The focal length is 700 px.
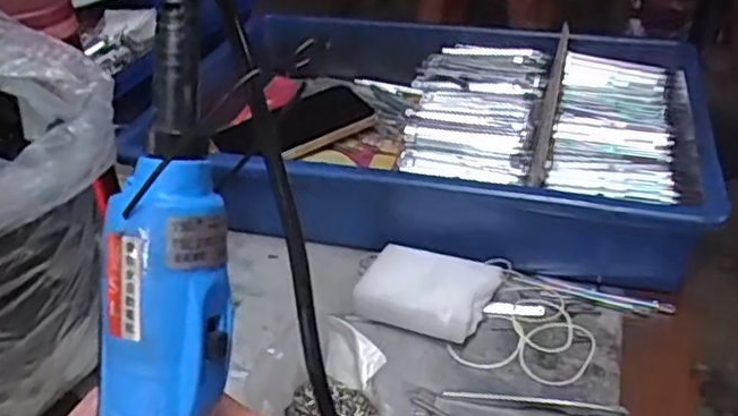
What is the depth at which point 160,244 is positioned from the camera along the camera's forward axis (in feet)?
0.640

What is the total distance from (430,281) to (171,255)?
11.22 inches

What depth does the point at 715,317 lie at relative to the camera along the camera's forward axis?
1.158 metres

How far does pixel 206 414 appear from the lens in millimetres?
213

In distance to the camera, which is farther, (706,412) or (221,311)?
(706,412)

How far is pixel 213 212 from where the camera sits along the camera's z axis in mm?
204

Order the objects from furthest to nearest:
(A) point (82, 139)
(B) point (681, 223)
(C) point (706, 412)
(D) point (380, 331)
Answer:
(C) point (706, 412) → (D) point (380, 331) → (B) point (681, 223) → (A) point (82, 139)

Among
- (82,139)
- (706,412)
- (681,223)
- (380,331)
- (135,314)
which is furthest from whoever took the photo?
(706,412)

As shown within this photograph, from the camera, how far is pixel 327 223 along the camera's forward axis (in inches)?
20.24

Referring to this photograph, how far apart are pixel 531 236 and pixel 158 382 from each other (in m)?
0.316

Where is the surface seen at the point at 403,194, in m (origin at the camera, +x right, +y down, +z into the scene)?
(0.023, -0.009, 0.472)

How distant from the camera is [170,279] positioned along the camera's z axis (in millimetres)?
198

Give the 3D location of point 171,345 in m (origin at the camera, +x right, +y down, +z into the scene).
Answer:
(-0.057, 0.040, 0.203)

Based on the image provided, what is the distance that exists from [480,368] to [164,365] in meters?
0.266

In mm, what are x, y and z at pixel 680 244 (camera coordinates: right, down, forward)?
(189, 22, 430)

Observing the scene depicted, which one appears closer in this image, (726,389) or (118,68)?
(118,68)

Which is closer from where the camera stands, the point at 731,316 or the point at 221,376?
the point at 221,376

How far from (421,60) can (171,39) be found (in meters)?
0.498

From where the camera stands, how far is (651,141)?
51.6 centimetres

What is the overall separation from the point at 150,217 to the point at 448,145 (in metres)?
0.373

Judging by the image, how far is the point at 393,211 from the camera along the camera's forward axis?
1.601ft

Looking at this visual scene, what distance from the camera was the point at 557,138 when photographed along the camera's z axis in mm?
531

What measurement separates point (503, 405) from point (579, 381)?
50 mm
